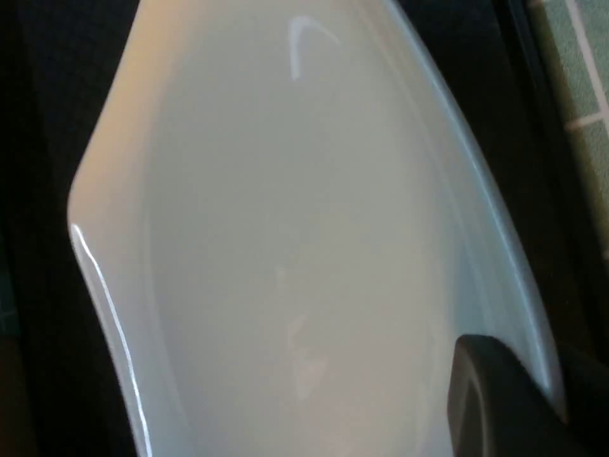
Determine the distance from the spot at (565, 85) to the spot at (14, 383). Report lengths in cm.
Approximately 32.0 cm.
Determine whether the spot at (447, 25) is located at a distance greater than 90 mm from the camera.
Yes.
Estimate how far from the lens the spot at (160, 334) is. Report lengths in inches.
Approximately 10.4 in.
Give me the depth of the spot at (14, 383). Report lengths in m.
Approximately 0.327 m.
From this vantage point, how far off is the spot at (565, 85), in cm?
Approximately 22.0 cm.
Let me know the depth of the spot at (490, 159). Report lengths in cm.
Approximately 22.8 cm.
